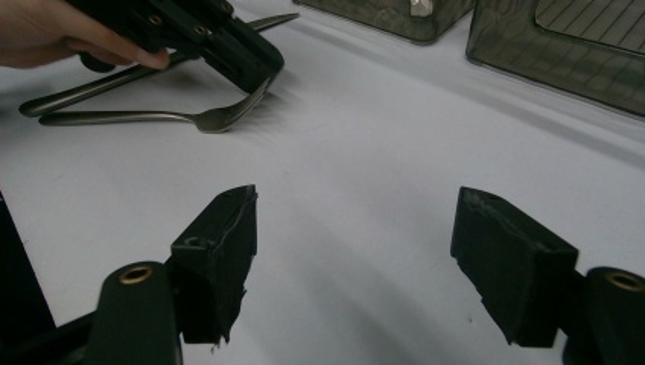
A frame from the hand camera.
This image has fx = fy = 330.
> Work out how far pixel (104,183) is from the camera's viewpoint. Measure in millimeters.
Around 201mm.
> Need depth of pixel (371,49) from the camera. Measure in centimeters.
Roughly 23.8cm.
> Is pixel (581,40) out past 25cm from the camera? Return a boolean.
False
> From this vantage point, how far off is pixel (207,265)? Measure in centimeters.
Depth: 6.5cm.
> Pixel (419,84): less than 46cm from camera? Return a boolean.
True
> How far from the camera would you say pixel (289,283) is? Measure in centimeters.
14.4cm, roughly.
